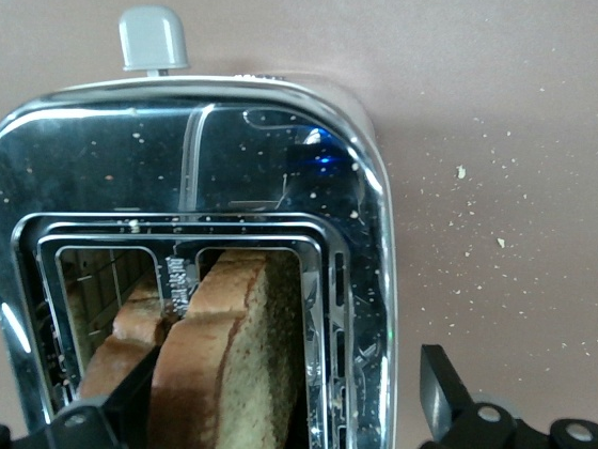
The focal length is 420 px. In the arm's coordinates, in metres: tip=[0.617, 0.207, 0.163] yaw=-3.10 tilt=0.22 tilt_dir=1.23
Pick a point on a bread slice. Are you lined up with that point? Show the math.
Bread slice: pixel (229, 374)
Going straight down, the gripper lands at: (300, 353)
Error right in the image ≈ -0.015 m
Error up in the image ≈ 0.023 m (measured parallel to the ground, though from here the point appears below the landing spot)
Image right, in the arm's axes = (cos(yaw), sin(yaw)) = (cos(-3.10), sin(-3.10)) = (-0.999, -0.042)
Image up, in the arm's axes = (-sin(yaw), cos(yaw)) = (0.042, -0.999)
Move = error right × image right + error up × image up = -0.015 × (-0.999, -0.042) + 0.023 × (0.042, -0.999) = (0.016, -0.022) m
Goal = tip + move = (0.617, 0.207) + (0.016, -0.022) = (0.633, 0.185) m
Distance to move = √(0.016² + (-0.022)²) = 0.027 m
Lined up (within 0.02 m)? 0.027 ≥ 0.02, so no
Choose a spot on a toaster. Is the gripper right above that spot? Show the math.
Toaster: pixel (116, 182)
Going straight down, the gripper lands at: (300, 353)
Error right in the image ≈ -0.056 m
Error up in the image ≈ 0.074 m
Image right, in the arm's axes = (cos(yaw), sin(yaw)) = (cos(-3.10), sin(-3.10)) = (-0.999, -0.042)
Image up, in the arm's axes = (-sin(yaw), cos(yaw)) = (0.042, -0.999)
Move = error right × image right + error up × image up = -0.056 × (-0.999, -0.042) + 0.074 × (0.042, -0.999) = (0.059, -0.072) m
Goal = tip + move = (0.617, 0.207) + (0.059, -0.072) = (0.676, 0.135) m
Distance to move = √(0.059² + (-0.072)²) = 0.093 m
Lined up (within 0.02 m)? 0.093 ≥ 0.02, so no
